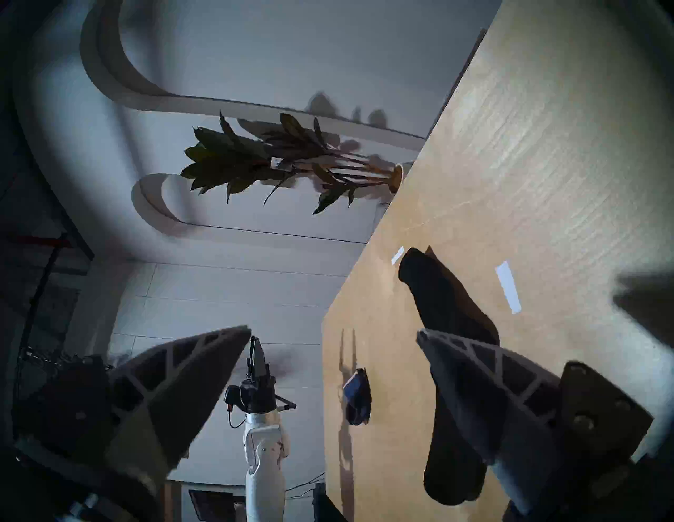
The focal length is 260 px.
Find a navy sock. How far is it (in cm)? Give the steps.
Pixel: (355, 396)
Edges: (354, 371), (360, 424)
Size in the image = √((360 − 354)² + (424 − 371)²) = 53 px
Real size ≈ 10.1 cm
Distance from the camera = focal length × real size / size in the image = 260 × 10.1 / 53 = 49.5 cm
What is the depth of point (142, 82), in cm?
131.6
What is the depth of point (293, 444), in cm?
204.3
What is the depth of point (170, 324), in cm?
232.3
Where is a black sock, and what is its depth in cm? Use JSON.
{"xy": [436, 291], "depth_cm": 28.3}
